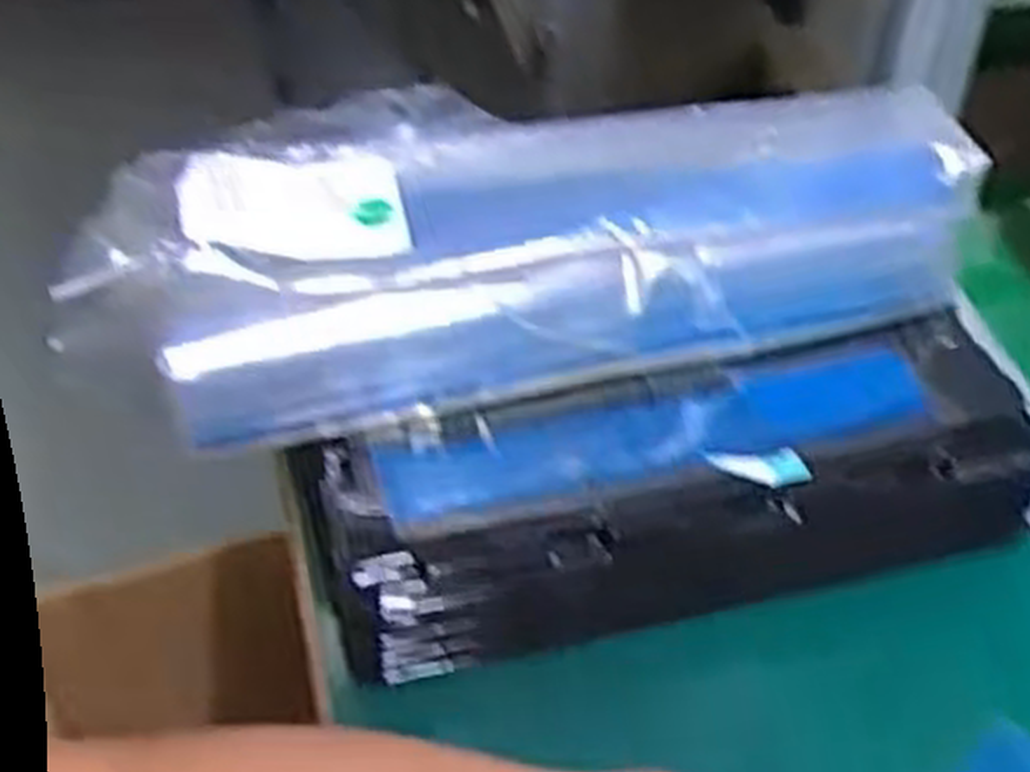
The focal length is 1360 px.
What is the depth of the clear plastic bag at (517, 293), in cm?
54.0
